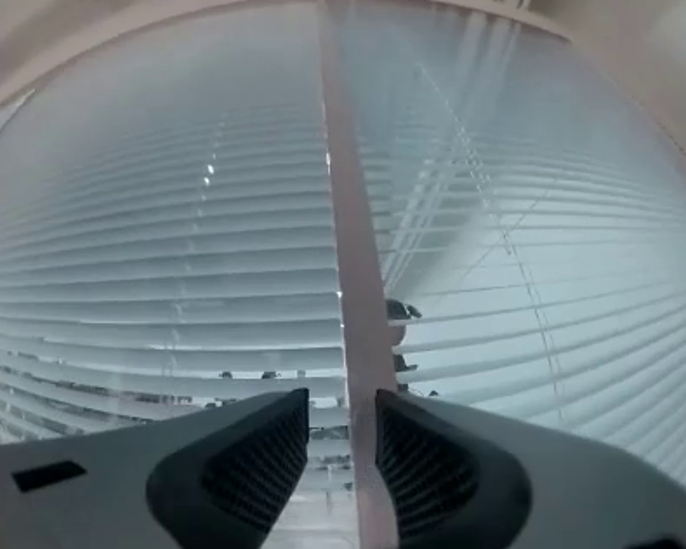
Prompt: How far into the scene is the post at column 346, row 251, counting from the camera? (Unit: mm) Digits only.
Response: 193

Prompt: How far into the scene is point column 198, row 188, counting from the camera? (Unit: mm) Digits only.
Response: 257

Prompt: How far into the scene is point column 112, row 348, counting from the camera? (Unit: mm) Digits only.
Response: 187

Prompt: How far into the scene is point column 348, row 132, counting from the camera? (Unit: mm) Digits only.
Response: 253

